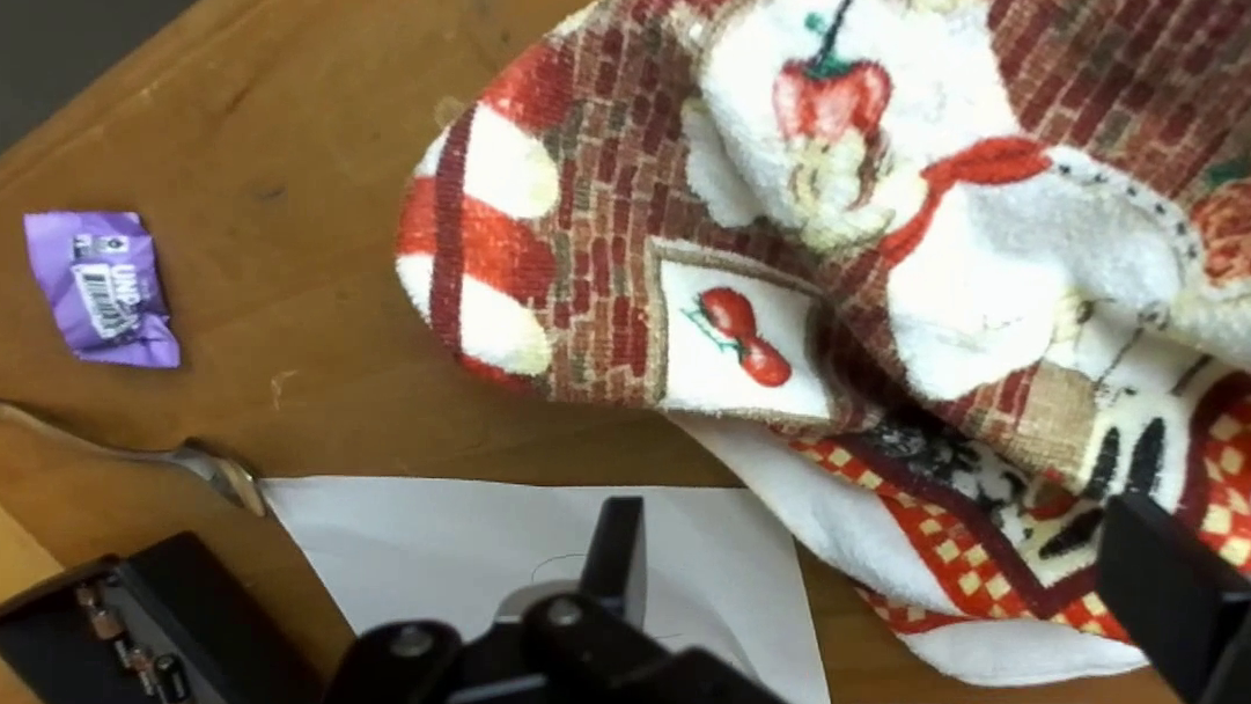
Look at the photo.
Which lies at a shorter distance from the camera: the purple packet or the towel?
towel
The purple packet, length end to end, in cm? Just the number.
6.7
